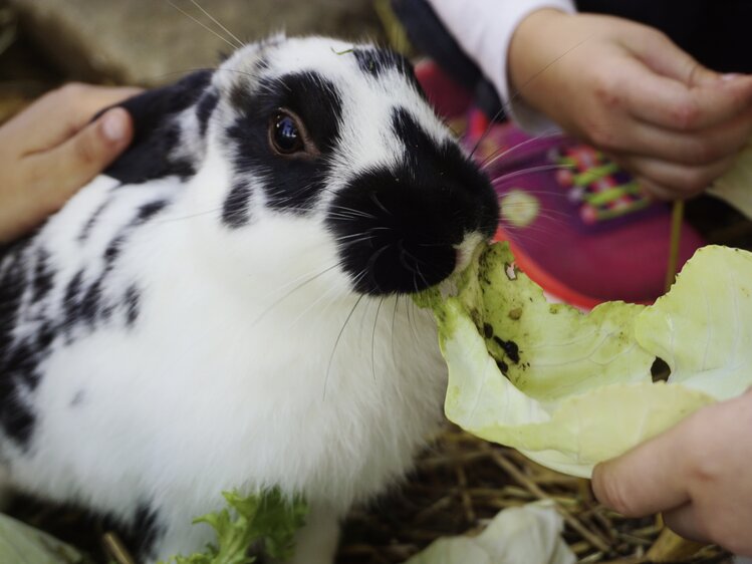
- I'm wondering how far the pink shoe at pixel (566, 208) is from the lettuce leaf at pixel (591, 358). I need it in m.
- 0.205 meters
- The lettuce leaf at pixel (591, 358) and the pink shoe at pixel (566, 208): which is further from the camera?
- The pink shoe
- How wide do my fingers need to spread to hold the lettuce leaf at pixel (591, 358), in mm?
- 89 millimeters
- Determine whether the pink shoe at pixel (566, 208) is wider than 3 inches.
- No
